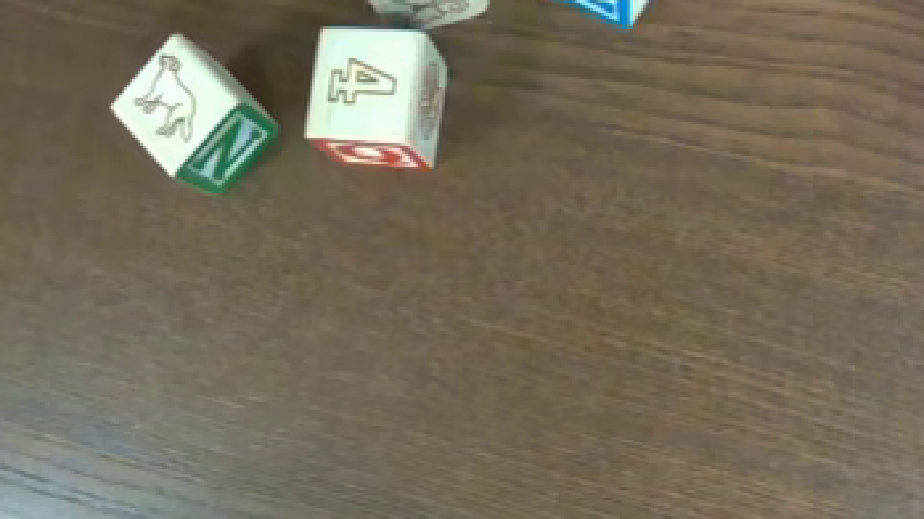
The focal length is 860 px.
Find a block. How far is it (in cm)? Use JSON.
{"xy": [186, 107], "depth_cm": 24.3}
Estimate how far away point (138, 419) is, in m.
0.277
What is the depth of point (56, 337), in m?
0.288
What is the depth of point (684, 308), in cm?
23.2
